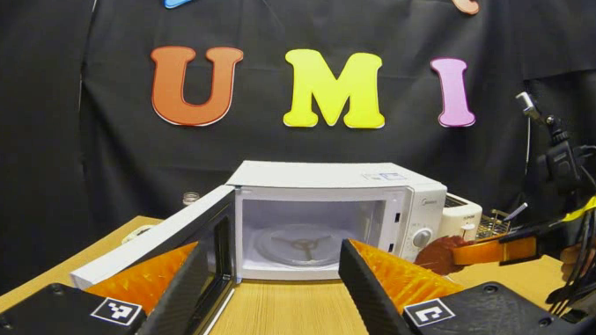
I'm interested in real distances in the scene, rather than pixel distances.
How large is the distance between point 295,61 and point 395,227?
673 mm

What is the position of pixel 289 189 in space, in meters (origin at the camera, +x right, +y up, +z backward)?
(-0.014, -0.040, -0.445)

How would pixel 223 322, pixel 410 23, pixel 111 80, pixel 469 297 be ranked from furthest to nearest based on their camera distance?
pixel 410 23 → pixel 111 80 → pixel 223 322 → pixel 469 297

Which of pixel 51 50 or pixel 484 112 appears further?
pixel 484 112

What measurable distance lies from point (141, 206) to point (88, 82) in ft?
1.64

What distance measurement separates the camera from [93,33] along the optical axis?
2.147 ft

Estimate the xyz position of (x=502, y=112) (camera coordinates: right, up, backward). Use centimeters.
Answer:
(83.4, 20.9, -90.3)

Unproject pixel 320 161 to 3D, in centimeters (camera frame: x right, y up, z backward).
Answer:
(7.4, 2.1, -90.8)

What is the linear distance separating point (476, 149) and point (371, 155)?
43.7cm

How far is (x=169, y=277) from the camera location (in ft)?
0.35

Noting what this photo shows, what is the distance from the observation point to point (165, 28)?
2.494ft

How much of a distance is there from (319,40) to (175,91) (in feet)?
1.72

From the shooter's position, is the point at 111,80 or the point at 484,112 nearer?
the point at 111,80

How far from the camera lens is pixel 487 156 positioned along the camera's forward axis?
925 mm

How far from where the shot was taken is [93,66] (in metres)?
0.68

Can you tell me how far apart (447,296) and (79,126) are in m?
0.98

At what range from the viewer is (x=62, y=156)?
25.12 inches

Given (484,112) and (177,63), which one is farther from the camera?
(484,112)

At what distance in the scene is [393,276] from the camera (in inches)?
4.42

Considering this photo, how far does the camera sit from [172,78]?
31.08 inches

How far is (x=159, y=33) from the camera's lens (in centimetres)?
75.7

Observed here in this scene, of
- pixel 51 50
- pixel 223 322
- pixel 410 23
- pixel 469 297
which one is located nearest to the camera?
pixel 469 297

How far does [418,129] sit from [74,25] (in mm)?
1221
